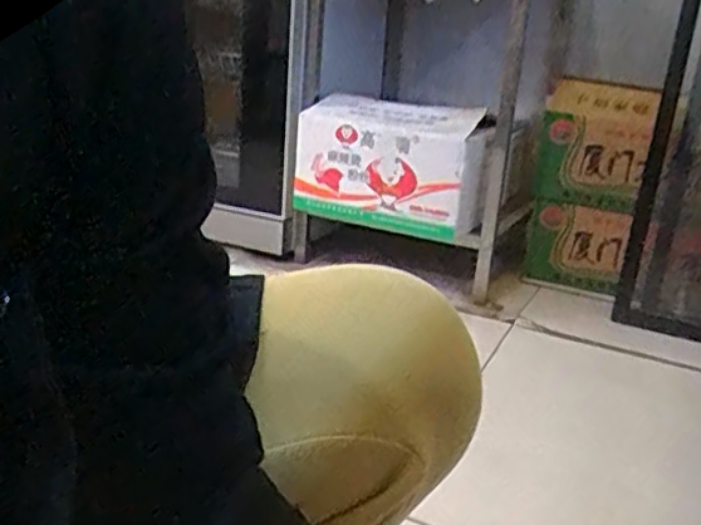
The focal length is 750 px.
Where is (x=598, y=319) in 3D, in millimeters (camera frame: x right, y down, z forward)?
(504, 116, 1514)

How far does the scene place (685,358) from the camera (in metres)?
1.275

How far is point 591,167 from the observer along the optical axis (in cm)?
154.9

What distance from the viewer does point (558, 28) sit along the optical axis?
170.7 centimetres

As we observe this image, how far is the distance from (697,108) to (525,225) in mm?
425

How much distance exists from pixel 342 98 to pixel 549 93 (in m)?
0.483

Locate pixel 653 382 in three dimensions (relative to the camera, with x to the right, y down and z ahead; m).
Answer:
(0.471, 0.186, 1.157)

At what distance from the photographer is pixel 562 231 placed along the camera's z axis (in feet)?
5.177

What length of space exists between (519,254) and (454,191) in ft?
1.476

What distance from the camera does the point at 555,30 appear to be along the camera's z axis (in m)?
1.709

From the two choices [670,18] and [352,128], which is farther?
[670,18]

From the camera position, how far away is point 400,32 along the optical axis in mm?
1903

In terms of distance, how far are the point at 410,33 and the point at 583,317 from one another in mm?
832

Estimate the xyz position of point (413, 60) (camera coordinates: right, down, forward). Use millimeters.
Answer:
(158, -504, 1863)

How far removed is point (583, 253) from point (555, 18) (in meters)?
0.563

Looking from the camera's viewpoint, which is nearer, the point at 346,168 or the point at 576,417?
the point at 576,417

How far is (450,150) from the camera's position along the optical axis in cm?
133.9

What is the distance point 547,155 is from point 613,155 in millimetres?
146

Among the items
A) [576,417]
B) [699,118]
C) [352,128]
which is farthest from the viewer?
[699,118]

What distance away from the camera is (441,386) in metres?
0.408

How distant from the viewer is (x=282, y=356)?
40.5cm

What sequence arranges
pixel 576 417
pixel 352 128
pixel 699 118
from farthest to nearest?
pixel 699 118 > pixel 352 128 > pixel 576 417

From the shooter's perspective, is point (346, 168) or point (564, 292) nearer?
point (346, 168)
